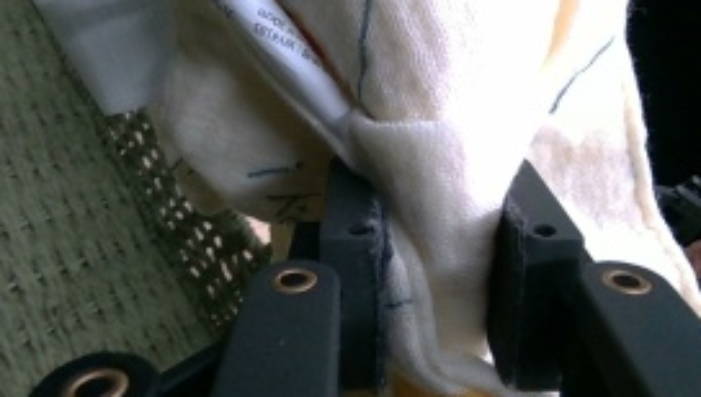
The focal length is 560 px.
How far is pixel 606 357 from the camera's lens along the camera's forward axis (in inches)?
2.45

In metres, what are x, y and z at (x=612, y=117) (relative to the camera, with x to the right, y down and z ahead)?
(0.047, -0.015, 0.097)

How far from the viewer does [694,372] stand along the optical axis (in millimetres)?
56

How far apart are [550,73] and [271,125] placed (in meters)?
0.049

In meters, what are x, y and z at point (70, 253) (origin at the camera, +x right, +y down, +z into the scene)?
(-0.126, 0.025, 0.259)

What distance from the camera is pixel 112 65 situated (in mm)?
102

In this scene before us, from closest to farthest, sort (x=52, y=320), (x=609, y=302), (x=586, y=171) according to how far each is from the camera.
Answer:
(x=609, y=302)
(x=586, y=171)
(x=52, y=320)

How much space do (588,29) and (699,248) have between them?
1.571ft

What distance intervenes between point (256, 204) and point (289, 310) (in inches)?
1.86

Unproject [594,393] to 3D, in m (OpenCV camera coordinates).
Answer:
(0.031, 0.024, 0.070)

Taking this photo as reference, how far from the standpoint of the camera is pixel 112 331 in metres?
0.254

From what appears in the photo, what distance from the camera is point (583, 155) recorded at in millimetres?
99

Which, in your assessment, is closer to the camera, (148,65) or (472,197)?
(472,197)

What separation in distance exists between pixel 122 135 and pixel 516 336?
252mm

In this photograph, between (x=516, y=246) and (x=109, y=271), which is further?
(x=109, y=271)

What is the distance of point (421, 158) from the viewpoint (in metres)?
0.080

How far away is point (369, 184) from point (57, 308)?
8.20 inches

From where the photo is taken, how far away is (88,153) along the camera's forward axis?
0.285m

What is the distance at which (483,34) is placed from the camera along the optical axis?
78 millimetres

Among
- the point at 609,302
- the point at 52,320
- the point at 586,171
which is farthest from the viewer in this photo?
the point at 52,320

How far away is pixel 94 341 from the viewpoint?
248 mm

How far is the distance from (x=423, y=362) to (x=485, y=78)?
44 mm

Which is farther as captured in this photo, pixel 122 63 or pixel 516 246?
pixel 122 63
